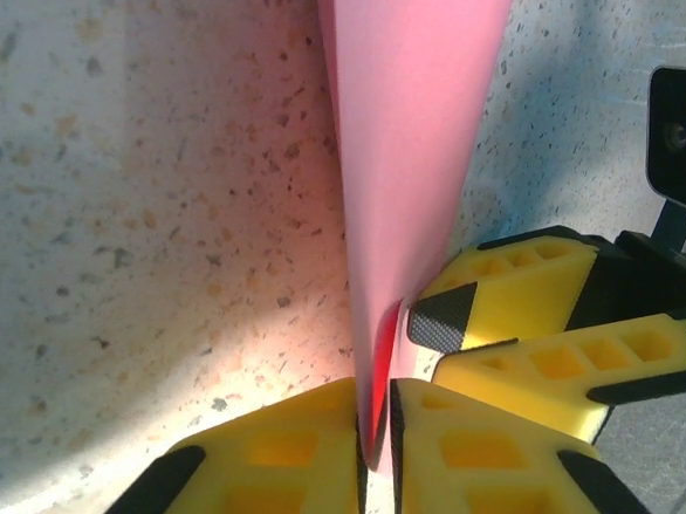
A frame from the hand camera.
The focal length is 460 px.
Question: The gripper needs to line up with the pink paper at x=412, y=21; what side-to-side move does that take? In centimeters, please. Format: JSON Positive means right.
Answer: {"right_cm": 0.6}

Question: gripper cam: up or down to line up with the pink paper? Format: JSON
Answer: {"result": "up"}

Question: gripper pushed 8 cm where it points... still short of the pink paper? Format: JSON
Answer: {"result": false}

